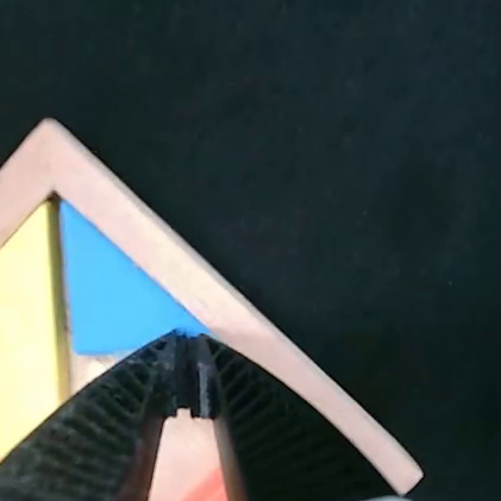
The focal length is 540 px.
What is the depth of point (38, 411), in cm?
13.1
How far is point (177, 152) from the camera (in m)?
0.124
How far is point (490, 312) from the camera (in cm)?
13.3
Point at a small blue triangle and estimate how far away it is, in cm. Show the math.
Pixel: (121, 310)
Opposite edges: (72, 335), (136, 265)
Span in pixels = √((136 - 72)² + (335 - 265)²) = 95 px
Physical span ≈ 2.3 cm
Distance = focal length · physical span / span in pixels = 540 · 2.3 / 95 = 13.1 cm
